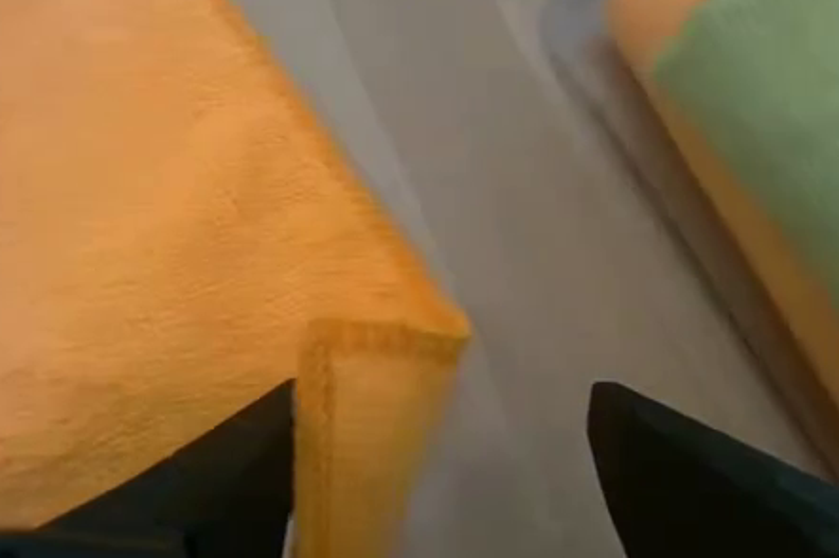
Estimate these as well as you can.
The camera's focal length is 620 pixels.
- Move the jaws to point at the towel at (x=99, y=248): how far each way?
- 7.0 centimeters left, then 2.6 centimeters up.
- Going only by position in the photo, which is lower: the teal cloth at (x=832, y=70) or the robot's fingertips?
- The robot's fingertips.
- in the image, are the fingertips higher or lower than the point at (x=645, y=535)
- Higher.
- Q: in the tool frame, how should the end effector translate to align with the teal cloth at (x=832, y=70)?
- 7.4 centimeters right, then 5.9 centimeters up.
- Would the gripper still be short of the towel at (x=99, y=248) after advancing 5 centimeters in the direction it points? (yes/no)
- No.
